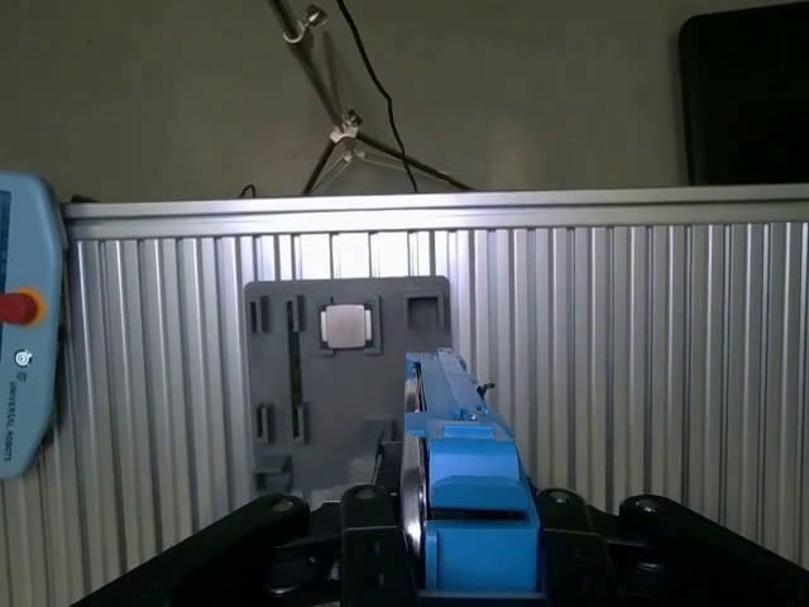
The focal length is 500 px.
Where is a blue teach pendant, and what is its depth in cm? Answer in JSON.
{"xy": [25, 348], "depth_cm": 46.8}
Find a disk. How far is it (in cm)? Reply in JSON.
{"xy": [412, 491], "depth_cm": 10.4}
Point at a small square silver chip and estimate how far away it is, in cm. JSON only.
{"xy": [348, 325], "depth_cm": 48.6}
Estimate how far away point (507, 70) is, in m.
1.27
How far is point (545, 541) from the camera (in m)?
0.09
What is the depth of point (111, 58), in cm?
128.2
